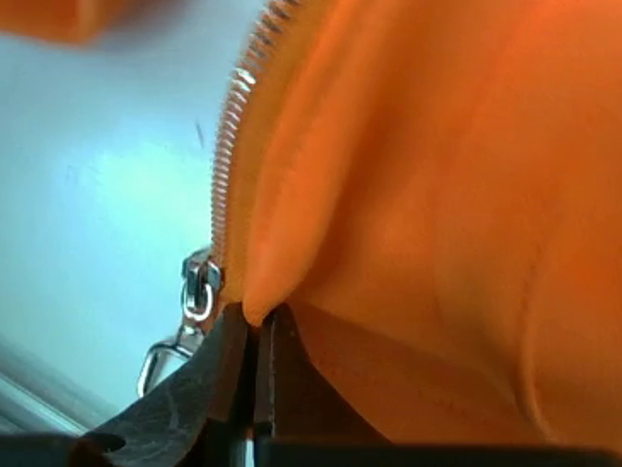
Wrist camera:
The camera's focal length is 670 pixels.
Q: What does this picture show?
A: A dark gripper is pinching bright orange fabric next to a metal zipper, above a pale, shiny surface.
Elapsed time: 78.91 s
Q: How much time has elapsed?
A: The elapsed time is 78.91 s.
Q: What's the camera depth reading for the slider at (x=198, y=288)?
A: Approx. 0.151 metres
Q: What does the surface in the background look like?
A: A smooth, shiny, pale bluish surface
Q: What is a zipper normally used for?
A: Fastening and unfastening fabric edges
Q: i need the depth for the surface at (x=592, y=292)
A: Approx. 0.128 metres
